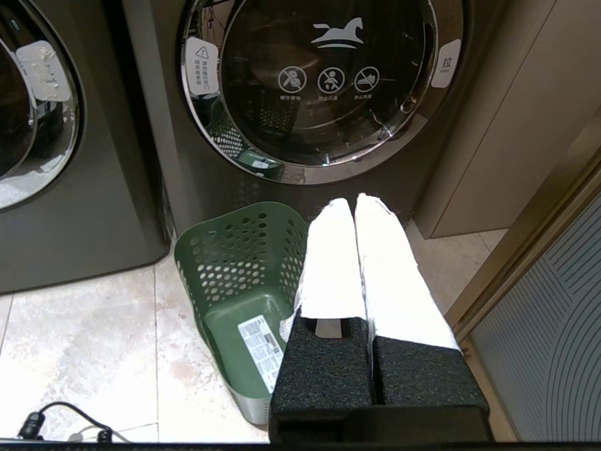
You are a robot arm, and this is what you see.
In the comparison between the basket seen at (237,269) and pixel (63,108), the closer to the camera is pixel (63,108).
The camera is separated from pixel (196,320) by 88.8 cm.
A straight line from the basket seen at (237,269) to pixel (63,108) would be 48.1 cm long.
